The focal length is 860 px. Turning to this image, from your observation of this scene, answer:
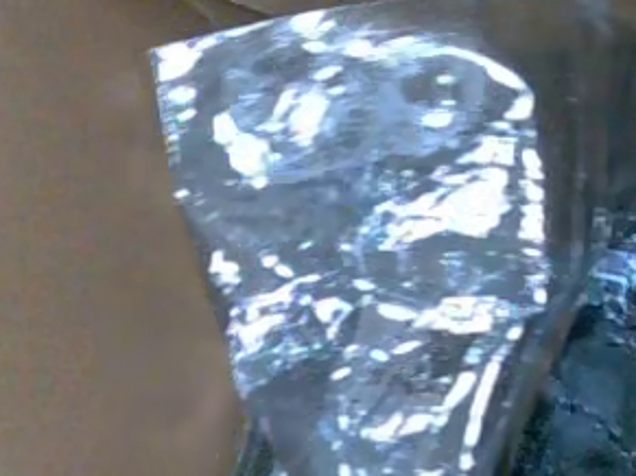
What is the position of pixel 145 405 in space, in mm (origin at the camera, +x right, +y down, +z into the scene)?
(-50, 49, 253)

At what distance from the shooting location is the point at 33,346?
23.1 centimetres

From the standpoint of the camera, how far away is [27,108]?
0.730 feet

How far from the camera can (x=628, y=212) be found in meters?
0.18

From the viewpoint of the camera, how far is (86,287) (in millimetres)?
238

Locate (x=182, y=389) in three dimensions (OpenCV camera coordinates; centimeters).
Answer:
(-4.1, 4.6, 26.1)

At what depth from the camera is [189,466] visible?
0.27m

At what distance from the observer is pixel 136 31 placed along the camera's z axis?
23.9 centimetres

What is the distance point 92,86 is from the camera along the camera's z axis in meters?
0.23

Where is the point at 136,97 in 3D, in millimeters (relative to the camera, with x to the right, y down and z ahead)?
(-50, -39, 242)

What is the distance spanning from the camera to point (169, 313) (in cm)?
25.6

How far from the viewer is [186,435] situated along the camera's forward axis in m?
0.26
